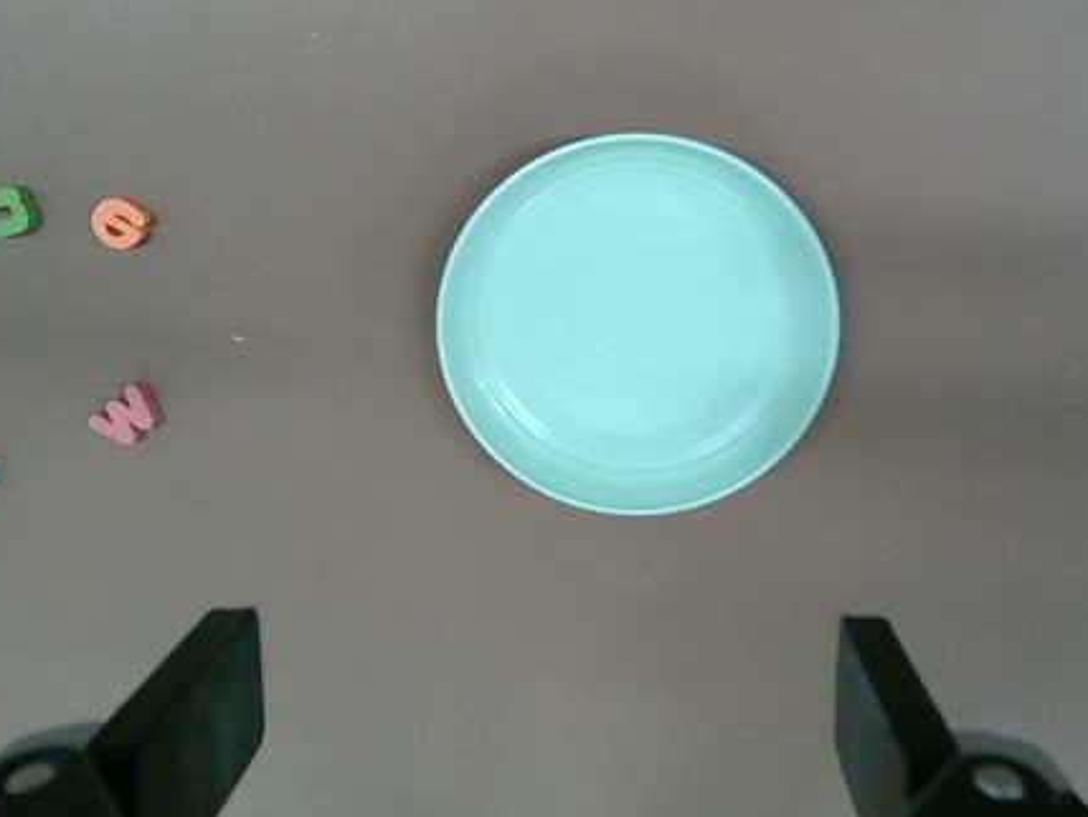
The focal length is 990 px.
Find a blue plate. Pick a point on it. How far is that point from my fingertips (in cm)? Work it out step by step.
Where the fingertips would meet: at (558, 638), depth ≈ 16.4 cm
Blue plate: at (642, 315), depth ≈ 50.2 cm
Ahead = object depth - fingertip depth = 50.2 - 16.4 = 33.8 cm
Right of the fingertips ≈ 2.1 cm
Down from the fingertips ≈ -4.2 cm
Distance = sqrt(ahead^2 + right^2 + down^2) = sqrt(33.8^2 + 2.1^2 + (-4.2)^2) = 34.1 cm
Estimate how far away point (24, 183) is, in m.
0.49
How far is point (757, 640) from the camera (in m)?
0.56
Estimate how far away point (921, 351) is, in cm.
51.0
